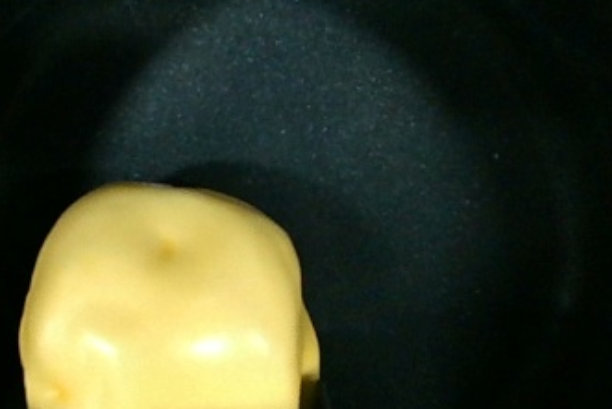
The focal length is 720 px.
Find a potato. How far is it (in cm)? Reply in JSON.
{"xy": [163, 393], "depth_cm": 13.5}
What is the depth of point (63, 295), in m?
0.139
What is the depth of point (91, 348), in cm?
13.6
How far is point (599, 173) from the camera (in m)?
0.159
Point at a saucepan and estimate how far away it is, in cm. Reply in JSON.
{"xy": [400, 80], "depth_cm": 16.9}
